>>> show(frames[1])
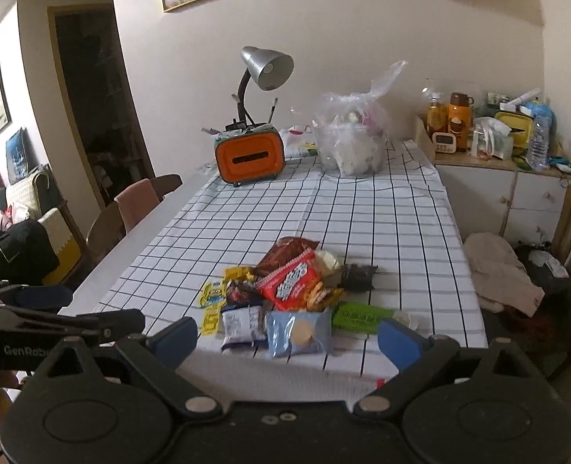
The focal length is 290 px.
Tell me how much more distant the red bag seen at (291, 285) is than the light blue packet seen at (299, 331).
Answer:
5.5 centimeters
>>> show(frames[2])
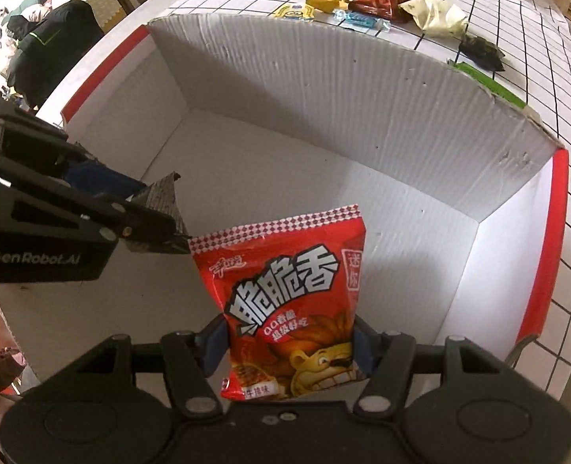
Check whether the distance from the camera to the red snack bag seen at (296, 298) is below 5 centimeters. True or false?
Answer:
false
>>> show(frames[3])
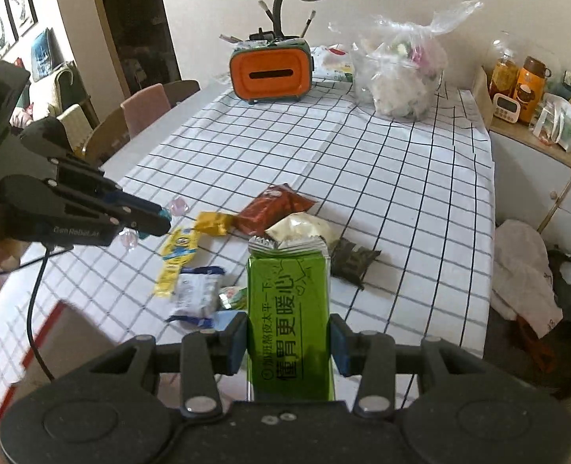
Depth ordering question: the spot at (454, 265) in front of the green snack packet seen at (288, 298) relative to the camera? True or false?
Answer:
false
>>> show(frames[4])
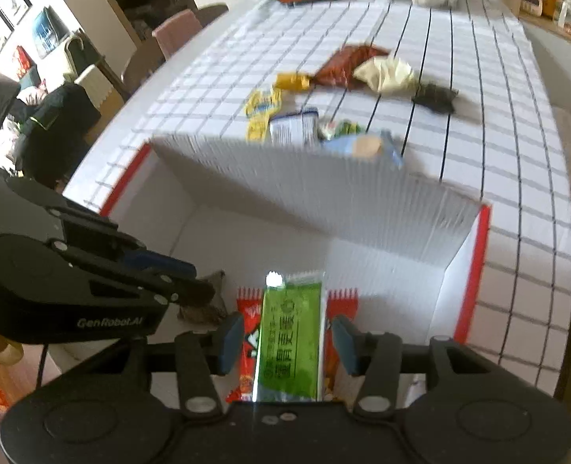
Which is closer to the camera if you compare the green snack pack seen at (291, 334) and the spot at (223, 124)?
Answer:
the green snack pack seen at (291, 334)
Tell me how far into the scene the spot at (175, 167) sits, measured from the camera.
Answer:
27.2 centimeters
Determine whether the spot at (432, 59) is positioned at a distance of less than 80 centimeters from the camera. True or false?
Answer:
true
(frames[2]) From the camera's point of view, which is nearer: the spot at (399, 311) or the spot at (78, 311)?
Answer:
the spot at (399, 311)
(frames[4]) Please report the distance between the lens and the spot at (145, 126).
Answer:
45.7 centimeters
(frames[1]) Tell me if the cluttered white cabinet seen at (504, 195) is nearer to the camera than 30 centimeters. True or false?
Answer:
false
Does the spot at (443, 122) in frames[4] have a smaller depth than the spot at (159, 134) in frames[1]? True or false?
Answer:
true
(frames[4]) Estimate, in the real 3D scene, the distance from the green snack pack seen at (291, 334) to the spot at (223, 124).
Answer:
34.5 centimeters
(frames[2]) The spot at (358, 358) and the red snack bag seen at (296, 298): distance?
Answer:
3.9 centimeters
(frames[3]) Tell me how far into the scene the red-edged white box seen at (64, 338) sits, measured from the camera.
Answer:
23.8 centimeters
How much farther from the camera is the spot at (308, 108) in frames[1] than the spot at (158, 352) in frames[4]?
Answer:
70.5 centimeters
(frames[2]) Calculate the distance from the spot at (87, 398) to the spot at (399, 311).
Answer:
17.7 centimeters
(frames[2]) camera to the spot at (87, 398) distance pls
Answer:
4.7 centimeters
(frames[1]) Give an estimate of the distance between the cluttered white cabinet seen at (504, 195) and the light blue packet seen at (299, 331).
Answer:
82.9 centimeters
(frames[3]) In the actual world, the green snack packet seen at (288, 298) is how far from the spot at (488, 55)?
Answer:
97.0 centimeters
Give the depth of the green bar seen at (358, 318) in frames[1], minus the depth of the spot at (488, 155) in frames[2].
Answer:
23.6 centimeters
